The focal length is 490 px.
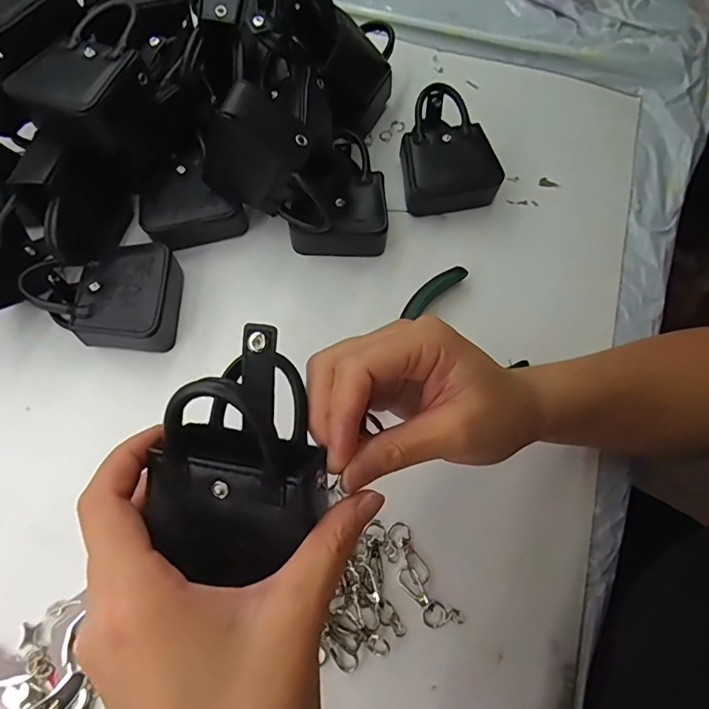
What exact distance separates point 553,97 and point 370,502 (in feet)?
1.534

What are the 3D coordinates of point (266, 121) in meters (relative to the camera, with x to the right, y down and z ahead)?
(-0.057, -0.151, 0.315)

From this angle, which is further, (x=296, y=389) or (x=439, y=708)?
(x=439, y=708)

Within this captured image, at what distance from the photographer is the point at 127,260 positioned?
1.162 feet

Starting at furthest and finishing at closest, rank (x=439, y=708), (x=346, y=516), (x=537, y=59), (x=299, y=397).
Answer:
(x=537, y=59), (x=439, y=708), (x=299, y=397), (x=346, y=516)

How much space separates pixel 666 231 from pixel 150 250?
0.422m

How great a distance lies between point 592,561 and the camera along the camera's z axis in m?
0.320

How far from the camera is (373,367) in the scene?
20.1 cm

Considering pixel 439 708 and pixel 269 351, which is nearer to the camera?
pixel 269 351

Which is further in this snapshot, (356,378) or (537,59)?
(537,59)

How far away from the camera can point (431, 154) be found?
1.294 ft

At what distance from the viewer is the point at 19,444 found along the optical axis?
0.341 metres

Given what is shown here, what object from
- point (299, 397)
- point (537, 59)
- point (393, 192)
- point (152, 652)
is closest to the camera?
point (152, 652)

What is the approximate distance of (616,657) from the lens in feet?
1.255

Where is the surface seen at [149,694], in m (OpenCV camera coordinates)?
(-0.060, 0.100, 0.143)

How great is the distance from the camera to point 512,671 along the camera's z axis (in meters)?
0.298

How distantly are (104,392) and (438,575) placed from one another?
10.52 inches

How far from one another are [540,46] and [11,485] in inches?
23.48

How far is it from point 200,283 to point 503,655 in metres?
0.339

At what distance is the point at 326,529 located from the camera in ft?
0.610

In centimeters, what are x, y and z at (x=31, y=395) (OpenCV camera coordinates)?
(-23.4, 2.9, 35.1)

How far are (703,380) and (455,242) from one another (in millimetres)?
199

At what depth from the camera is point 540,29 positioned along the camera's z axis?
493 mm
